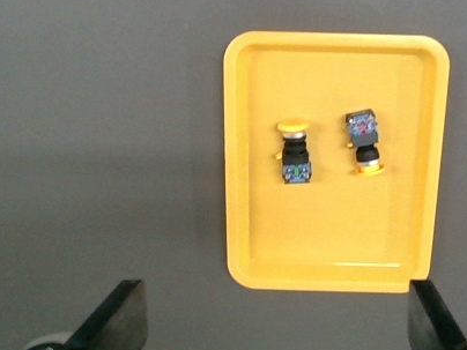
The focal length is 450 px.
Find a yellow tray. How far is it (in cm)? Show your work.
Position in the image: (342, 231)
Opposite edges: (330, 290), (337, 34)
Size in the image = √((337 − 330)² + (290 − 34)²) = 256 px
Real size ≈ 33.4 cm
Distance = focal length × real size ÷ size in the image = 450 × 33.4 ÷ 256 = 58.7 cm
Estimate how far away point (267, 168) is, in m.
0.585
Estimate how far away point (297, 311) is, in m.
0.635
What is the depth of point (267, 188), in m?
0.591
